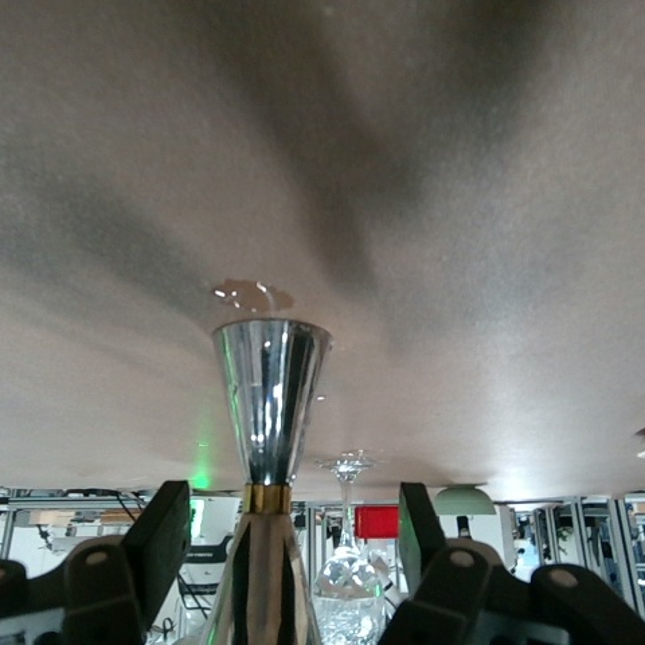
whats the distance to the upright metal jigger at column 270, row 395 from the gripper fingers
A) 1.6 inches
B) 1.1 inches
A
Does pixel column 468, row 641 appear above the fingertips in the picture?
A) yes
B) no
B
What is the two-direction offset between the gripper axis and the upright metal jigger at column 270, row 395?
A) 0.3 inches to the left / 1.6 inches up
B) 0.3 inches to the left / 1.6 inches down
A
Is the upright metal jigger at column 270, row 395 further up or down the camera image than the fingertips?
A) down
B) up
B
